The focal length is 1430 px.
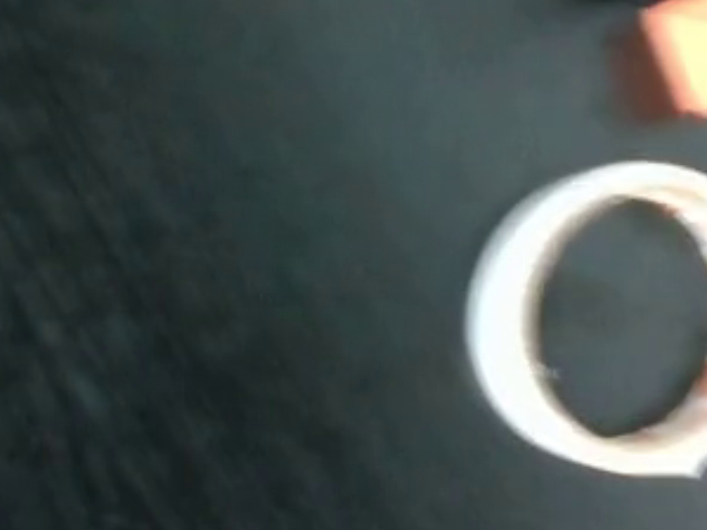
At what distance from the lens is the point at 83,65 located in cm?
41.8

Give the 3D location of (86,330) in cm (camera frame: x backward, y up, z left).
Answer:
(-41.9, -1.9, 7.9)

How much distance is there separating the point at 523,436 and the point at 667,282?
0.232 ft

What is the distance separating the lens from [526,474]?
0.466m

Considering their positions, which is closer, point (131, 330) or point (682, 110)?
point (131, 330)

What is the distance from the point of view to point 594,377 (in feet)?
1.553

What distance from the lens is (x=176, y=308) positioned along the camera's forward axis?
1.404 ft

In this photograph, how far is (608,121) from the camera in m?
0.474

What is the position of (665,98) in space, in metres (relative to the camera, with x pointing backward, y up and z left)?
(-0.481, 0.054, -0.101)

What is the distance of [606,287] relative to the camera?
47.4 centimetres

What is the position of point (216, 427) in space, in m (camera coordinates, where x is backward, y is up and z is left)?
(-0.432, -0.049, 0.041)

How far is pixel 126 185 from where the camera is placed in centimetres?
42.3

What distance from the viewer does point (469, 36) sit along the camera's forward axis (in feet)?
1.501

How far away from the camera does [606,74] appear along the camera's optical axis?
0.474 m

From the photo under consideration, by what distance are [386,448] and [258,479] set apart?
1.66 inches

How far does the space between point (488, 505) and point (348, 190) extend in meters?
0.110

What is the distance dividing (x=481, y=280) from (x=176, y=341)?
0.100 meters

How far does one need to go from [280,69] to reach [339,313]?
0.077 m

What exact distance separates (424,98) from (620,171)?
2.55 inches
